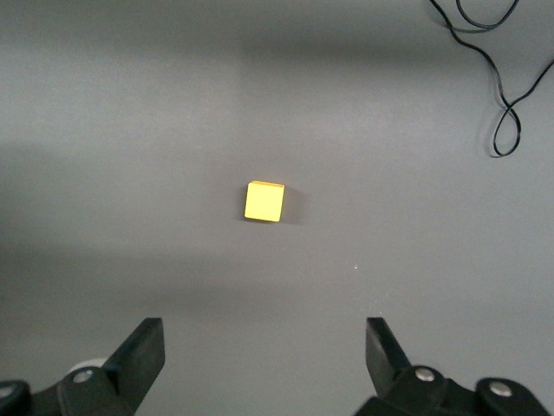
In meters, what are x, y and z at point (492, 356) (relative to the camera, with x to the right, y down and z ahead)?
(0.358, 0.247, 0.563)

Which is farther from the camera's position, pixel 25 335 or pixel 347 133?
pixel 25 335

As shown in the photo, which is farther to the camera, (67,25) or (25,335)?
(25,335)

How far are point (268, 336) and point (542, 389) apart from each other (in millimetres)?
465

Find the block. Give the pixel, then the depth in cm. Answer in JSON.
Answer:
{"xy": [264, 201], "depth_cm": 49.9}

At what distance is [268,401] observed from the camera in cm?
58.6

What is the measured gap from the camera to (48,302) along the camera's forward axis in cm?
57.7

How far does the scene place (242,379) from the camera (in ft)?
1.911

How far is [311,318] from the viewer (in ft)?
1.853

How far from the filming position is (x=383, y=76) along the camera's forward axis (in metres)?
0.516

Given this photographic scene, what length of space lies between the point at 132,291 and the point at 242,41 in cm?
43.3

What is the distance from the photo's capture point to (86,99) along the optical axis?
0.533 meters

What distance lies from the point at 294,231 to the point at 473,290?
11.99 inches

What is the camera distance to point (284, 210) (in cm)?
54.5

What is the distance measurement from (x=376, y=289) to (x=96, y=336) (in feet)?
1.554

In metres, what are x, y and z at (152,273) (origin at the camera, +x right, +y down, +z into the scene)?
(-0.202, 0.107, 0.564)

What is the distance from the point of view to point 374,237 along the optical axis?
0.545m
